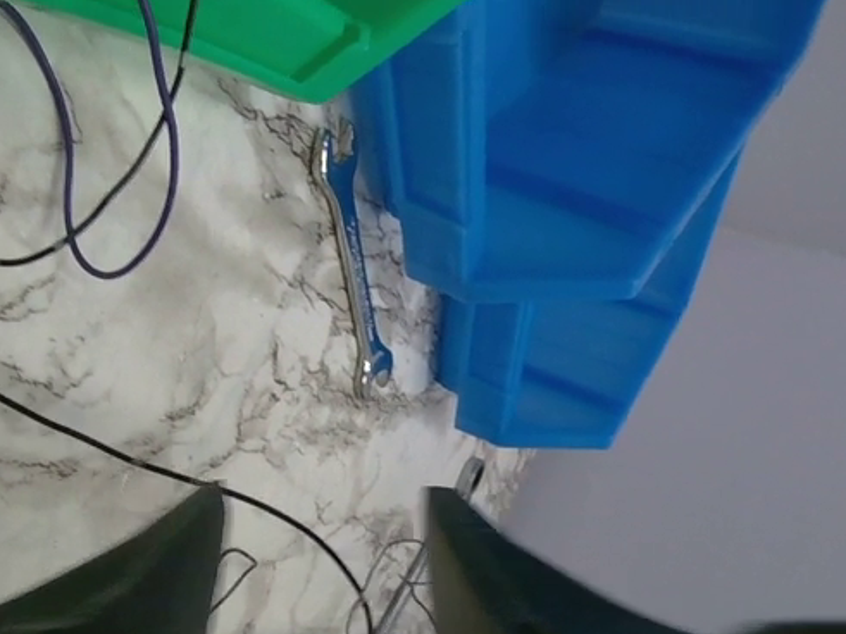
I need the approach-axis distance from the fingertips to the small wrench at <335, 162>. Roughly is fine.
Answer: 153 mm more.
